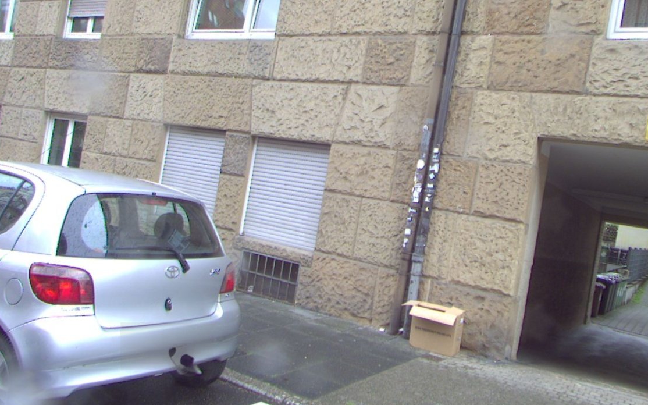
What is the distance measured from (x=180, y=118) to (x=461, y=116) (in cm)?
471

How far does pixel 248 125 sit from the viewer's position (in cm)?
839

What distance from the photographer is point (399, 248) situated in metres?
6.85

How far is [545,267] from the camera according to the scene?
956 centimetres

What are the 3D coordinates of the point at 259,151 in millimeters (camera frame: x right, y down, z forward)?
(-918, -708, 8376)

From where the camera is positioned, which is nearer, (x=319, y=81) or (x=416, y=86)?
(x=416, y=86)

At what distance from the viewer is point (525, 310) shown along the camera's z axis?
21.5 ft

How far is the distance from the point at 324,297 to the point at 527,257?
2.59 m

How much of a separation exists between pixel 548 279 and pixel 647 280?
20.8 m

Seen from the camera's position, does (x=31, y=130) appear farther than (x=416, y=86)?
Yes

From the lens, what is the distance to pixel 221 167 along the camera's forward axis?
8.75m

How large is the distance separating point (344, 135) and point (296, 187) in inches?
40.8

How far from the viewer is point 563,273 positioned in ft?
35.9

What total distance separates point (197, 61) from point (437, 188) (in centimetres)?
455

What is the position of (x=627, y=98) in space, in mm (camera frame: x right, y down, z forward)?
(3066, -1015, 5610)

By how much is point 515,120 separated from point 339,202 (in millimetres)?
2421

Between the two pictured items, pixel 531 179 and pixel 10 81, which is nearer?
pixel 531 179

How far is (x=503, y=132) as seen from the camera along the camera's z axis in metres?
6.25

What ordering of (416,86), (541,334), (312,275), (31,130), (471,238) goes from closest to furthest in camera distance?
(471,238) < (416,86) < (312,275) < (541,334) < (31,130)

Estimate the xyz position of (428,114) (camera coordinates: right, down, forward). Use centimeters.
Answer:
(123, -98, 665)

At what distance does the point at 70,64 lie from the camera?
10975 mm

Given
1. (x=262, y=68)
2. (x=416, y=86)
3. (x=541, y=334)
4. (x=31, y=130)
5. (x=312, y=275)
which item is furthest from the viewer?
(x=31, y=130)

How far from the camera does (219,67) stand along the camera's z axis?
8.83 meters
